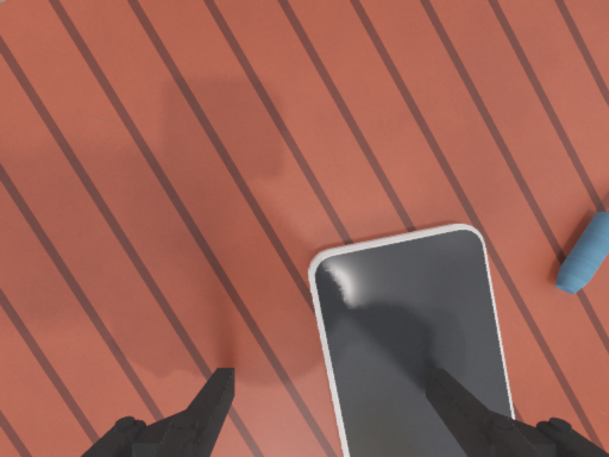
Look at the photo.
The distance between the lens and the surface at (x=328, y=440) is 0.125 metres.
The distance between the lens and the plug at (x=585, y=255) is 0.120 metres.
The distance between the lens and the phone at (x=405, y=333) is 0.116 metres.
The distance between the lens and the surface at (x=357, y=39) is 0.120 metres.
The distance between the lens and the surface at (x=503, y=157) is 0.125 metres.
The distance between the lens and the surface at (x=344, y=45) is 0.120 metres.
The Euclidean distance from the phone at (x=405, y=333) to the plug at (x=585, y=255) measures 0.078 metres.
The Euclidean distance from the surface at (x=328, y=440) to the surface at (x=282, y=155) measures 0.118 metres.
